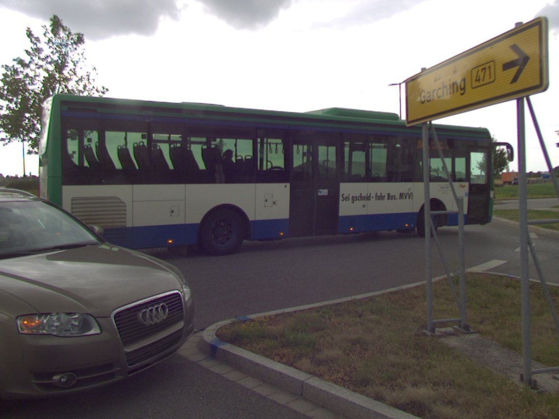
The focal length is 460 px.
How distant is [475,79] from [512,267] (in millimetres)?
5489

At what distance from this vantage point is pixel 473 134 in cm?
1283

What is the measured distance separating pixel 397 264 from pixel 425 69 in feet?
15.2

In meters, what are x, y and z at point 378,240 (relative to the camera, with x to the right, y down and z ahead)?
(2.44, 0.74, 11.69)

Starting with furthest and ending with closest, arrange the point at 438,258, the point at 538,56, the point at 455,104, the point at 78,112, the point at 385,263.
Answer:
the point at 438,258 → the point at 385,263 → the point at 78,112 → the point at 455,104 → the point at 538,56

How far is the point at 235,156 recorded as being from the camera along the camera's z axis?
30.1 ft

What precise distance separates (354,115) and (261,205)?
3223 millimetres

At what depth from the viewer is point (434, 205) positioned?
12349 mm

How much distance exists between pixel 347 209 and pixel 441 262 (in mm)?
2752

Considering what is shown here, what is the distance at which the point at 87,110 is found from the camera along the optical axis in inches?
305

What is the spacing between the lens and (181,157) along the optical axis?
8.70 metres

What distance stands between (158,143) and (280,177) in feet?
8.56

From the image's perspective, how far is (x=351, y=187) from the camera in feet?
35.0

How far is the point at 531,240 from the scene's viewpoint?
11674mm

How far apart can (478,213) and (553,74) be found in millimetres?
10875

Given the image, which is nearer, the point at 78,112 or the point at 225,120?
the point at 78,112

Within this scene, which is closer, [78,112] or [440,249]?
[78,112]

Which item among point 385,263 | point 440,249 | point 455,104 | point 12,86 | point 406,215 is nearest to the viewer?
point 455,104

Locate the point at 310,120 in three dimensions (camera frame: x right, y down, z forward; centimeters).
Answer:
(66, -189, 1002)

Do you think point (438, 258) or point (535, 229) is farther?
point (535, 229)

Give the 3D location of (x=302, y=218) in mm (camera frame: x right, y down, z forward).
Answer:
(494, 177, 10167)

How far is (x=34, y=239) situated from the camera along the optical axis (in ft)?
14.3

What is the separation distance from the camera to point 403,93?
4409 mm
